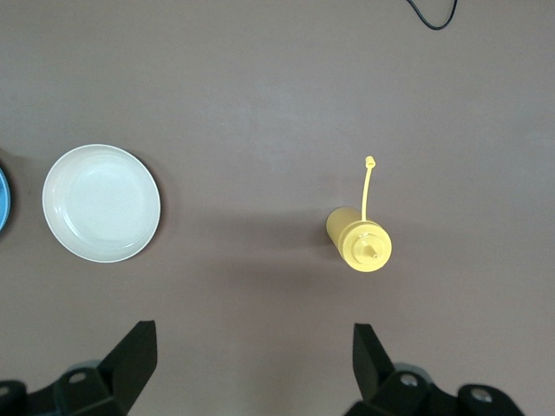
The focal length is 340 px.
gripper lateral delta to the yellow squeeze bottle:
113 mm right
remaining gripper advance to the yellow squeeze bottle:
239 mm
